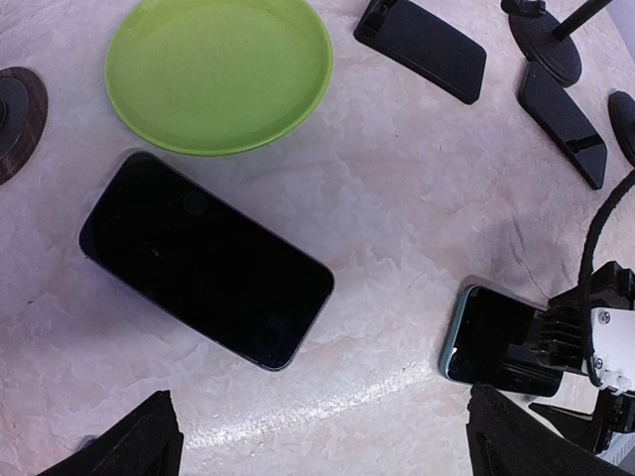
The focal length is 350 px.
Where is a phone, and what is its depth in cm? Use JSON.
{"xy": [201, 260], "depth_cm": 18.9}
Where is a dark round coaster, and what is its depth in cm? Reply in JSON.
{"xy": [27, 98], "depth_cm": 16.5}
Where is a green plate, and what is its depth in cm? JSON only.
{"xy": [210, 76], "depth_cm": 20.4}
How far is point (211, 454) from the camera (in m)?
0.18
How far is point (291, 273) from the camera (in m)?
0.20
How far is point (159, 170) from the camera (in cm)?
18.7
